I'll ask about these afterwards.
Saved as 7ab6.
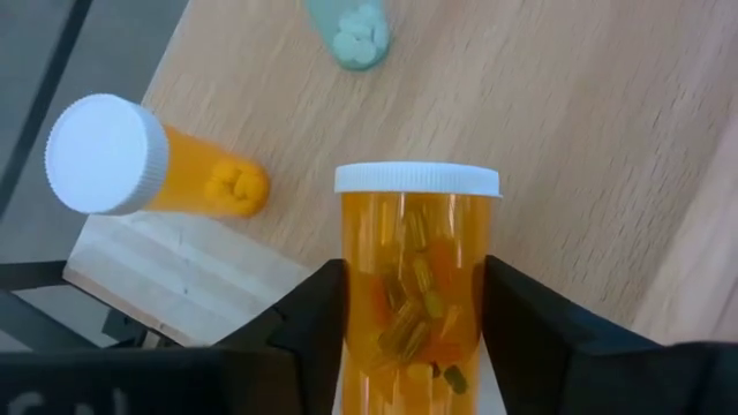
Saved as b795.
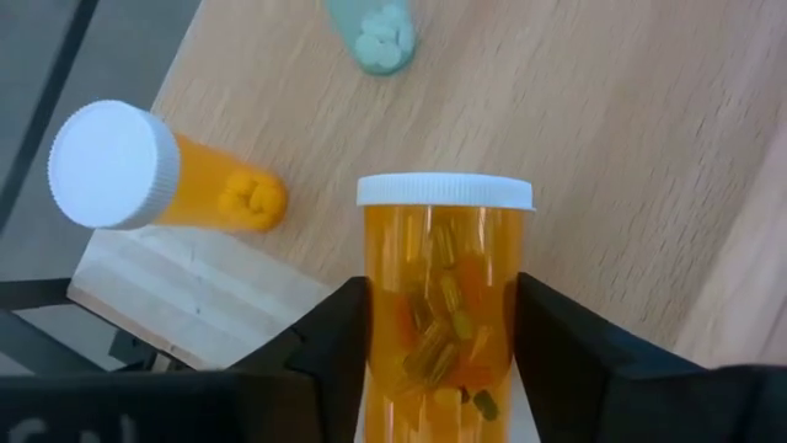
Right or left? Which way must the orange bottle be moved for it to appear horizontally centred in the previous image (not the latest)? right
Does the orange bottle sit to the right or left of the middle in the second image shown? left
